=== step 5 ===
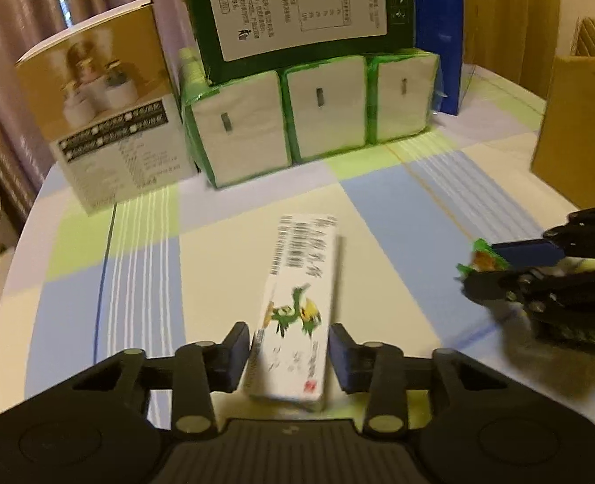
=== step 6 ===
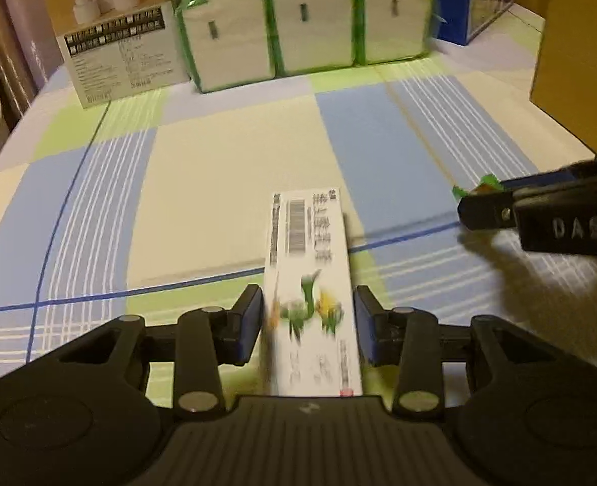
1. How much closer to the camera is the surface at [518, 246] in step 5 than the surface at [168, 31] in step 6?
5.5 inches
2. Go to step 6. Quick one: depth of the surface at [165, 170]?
~10.8 inches
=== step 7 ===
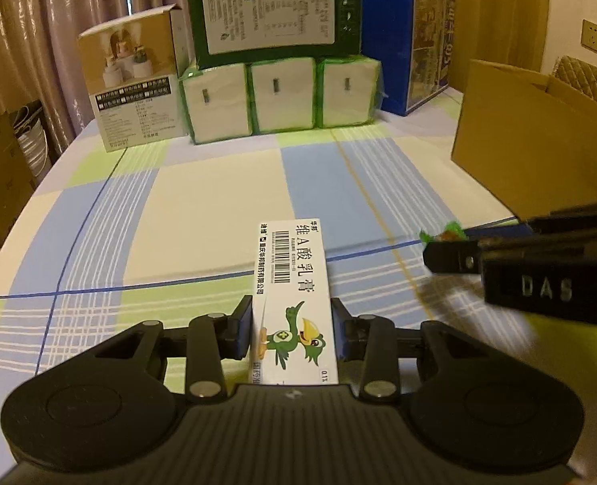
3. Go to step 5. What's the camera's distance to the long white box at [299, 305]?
~6.6 inches
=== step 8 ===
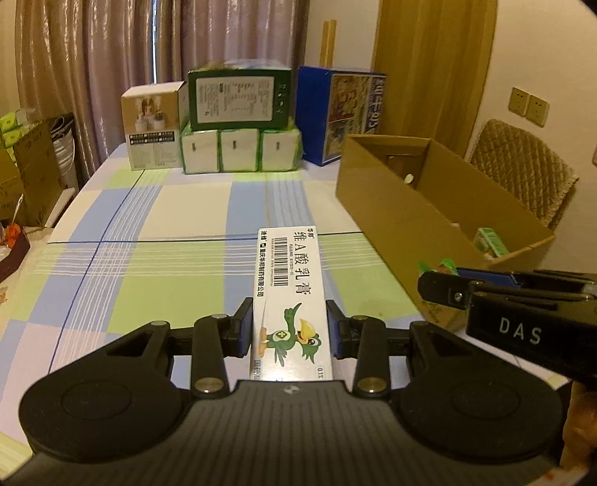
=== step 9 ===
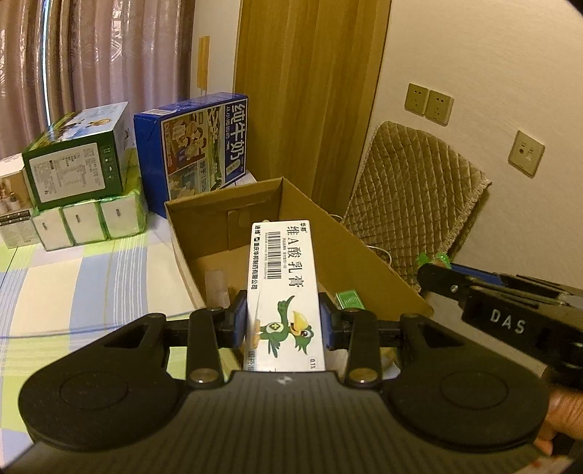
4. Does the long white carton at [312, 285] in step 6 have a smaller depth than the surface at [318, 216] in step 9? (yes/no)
Yes
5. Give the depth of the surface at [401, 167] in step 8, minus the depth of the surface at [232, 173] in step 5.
9.5 inches
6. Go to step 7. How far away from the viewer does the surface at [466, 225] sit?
~9.7 inches
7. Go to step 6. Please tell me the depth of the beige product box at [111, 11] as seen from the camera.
~11.2 inches
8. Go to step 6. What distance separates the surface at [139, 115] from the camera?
~13.1 inches
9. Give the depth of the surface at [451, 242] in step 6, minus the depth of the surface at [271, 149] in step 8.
-14.1 inches
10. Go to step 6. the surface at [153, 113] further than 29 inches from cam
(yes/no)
No
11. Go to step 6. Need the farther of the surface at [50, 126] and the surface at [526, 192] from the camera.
The surface at [50, 126]
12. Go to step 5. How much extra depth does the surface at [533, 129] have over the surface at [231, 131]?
~2.9 inches
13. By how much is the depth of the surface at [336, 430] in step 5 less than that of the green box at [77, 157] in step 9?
12.1 inches
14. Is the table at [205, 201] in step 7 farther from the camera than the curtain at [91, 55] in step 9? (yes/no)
No
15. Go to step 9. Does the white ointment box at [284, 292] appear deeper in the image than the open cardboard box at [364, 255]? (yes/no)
No
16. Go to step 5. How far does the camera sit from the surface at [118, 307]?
~8.6 inches
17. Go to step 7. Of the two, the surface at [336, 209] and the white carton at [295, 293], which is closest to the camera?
The white carton at [295, 293]
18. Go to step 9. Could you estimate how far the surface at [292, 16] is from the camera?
~22.3 inches
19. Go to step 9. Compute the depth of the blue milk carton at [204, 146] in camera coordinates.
~21.9 inches
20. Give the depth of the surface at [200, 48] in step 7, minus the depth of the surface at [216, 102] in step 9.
-10.1 inches
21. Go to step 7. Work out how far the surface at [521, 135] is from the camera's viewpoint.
~8.3 inches
